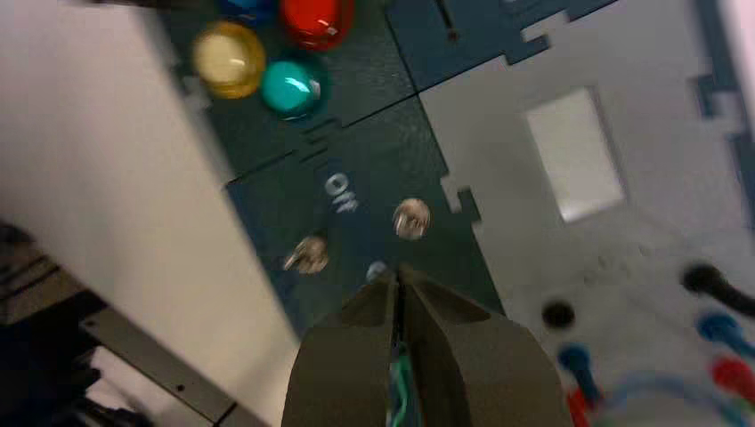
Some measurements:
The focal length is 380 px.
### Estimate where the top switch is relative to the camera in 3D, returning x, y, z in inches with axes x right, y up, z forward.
[0.6, -0.1, 6.8]

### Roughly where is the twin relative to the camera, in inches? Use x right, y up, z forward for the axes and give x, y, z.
[-1.4, -0.9, 7.4]

